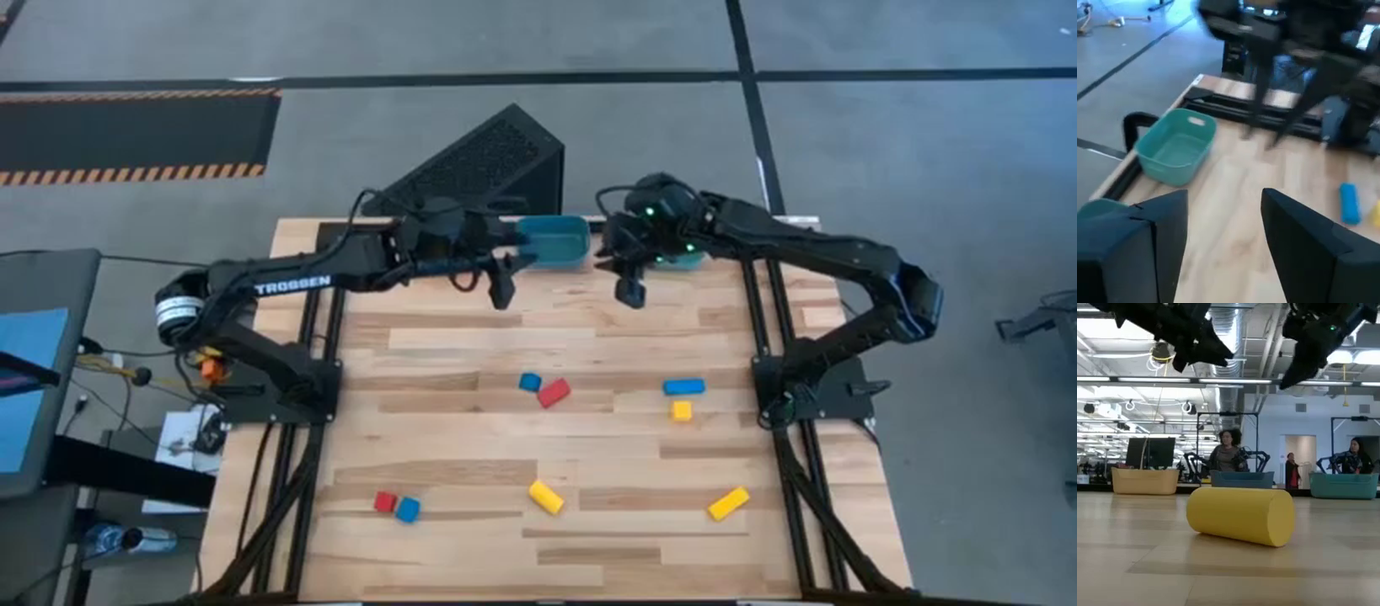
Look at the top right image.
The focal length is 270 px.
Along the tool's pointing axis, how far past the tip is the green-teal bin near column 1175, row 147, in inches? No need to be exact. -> ~16 inches
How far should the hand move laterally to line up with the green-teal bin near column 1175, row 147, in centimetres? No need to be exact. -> 6 centimetres to the left
